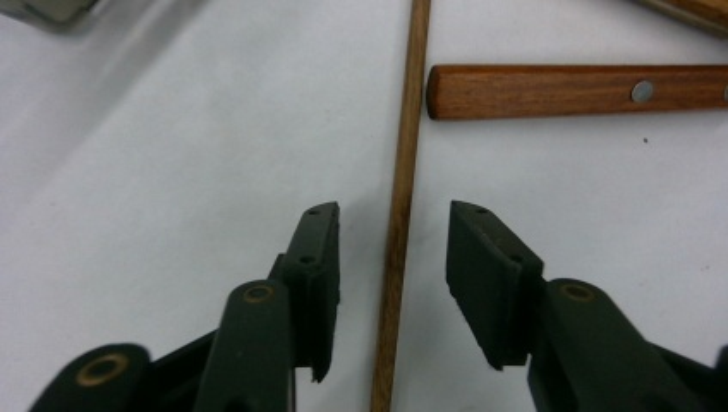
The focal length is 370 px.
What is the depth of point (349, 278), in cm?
12.7
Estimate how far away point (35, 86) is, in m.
0.117
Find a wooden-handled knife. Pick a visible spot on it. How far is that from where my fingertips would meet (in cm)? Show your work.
Where the fingertips would meet: at (395, 231), depth ≈ 11.4 cm
Wooden-handled knife: at (474, 91), depth ≈ 11.0 cm
Ahead = object depth - fingertip depth = 11.0 - 11.4 = -0.4 cm
Right of the fingertips ≈ 2.3 cm
Down from the fingertips ≈ -4.1 cm
Total distance = √(ahead² + right² + down²) = √((-0.4)² + 2.3² + (-4.1)²) = 4.7 cm
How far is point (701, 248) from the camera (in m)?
0.128
